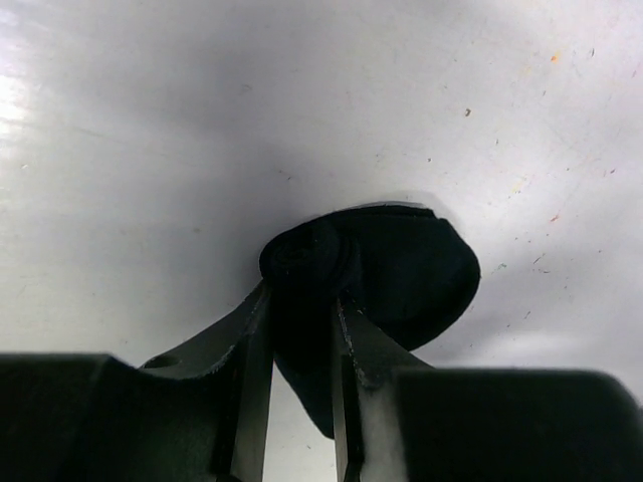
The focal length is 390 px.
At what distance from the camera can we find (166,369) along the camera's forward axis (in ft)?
0.220

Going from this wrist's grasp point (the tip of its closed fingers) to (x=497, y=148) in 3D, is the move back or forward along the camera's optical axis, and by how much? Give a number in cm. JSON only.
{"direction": "forward", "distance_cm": 1.9}

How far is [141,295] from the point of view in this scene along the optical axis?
0.135 metres

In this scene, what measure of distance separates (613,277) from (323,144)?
0.901 ft

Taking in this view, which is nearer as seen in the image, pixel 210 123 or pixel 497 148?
pixel 210 123

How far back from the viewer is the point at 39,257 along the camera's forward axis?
0.115 meters

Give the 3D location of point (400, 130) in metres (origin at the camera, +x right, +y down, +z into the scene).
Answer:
(0.029, -0.041, 0.143)

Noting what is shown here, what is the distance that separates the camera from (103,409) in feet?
0.118

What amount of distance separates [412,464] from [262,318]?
0.242 feet

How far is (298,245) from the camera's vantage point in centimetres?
14.3

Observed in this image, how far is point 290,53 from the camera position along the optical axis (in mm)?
114

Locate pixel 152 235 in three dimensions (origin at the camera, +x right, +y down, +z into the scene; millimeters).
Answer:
(-54, -3, 125)

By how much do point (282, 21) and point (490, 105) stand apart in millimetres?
91

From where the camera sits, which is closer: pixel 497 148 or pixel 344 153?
pixel 344 153

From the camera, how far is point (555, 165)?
0.628ft

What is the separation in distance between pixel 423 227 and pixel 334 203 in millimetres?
41

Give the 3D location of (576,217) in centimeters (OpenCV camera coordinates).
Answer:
(14.8, -1.5, 22.5)

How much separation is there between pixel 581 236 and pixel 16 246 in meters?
0.277

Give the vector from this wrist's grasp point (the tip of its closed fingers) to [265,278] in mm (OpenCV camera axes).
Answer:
(-14, -5, -7)

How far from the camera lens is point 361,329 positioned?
97 mm

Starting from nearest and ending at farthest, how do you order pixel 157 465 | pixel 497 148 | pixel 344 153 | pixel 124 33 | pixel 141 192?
pixel 157 465, pixel 124 33, pixel 141 192, pixel 344 153, pixel 497 148

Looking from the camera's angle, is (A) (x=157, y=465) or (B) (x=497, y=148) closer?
(A) (x=157, y=465)

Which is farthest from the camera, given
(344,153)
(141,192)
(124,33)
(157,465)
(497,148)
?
(497,148)

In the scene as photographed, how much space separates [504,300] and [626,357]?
0.933ft

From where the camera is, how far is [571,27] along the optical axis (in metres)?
0.151

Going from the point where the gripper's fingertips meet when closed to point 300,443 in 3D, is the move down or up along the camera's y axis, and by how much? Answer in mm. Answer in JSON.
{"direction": "down", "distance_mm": 100}

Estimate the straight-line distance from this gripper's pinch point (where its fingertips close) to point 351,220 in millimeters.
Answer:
32
